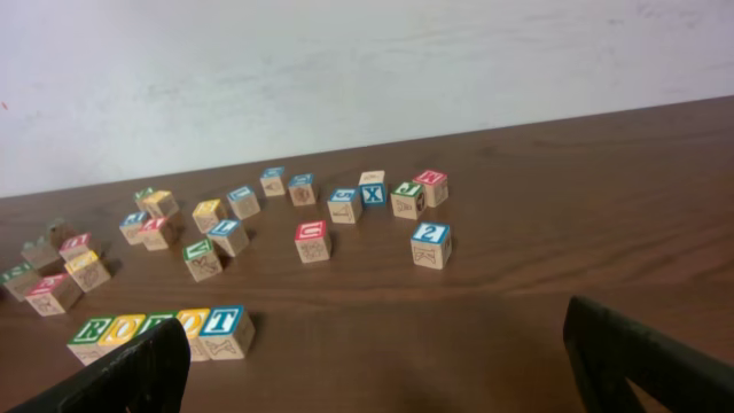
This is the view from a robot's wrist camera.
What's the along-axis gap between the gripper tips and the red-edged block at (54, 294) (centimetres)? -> 23.5 cm
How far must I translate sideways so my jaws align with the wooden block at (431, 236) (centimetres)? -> 6.1 cm to the right
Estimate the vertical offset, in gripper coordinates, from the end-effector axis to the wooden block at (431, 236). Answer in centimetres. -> 9.7 cm down
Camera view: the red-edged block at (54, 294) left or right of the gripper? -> left
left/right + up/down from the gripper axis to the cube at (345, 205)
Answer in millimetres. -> 22 mm to the left and 107 mm down
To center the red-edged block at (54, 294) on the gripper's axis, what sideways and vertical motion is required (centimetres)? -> 32.2 cm to the left and 17.1 cm down
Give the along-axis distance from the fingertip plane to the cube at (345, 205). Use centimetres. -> 31.5 cm
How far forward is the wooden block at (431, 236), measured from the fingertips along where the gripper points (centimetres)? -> 22.8 cm
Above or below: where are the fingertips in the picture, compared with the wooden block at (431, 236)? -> below
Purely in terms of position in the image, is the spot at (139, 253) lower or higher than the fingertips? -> higher
